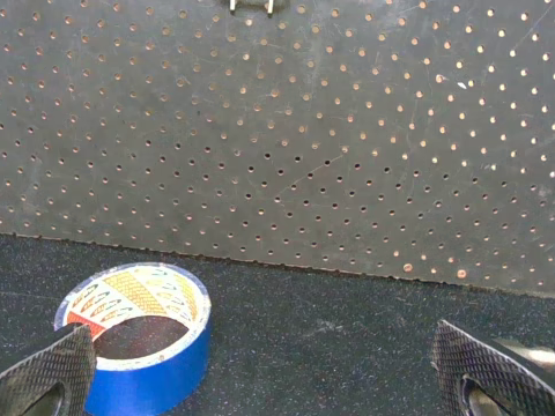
- the spot at pixel <480, 34> distance from viewpoint (cm): 29.4
- the spot at pixel <244, 247> distance from viewpoint (cm): 35.6
- the blue tape roll located at <137, 335> distance from viewpoint (cm): 27.2
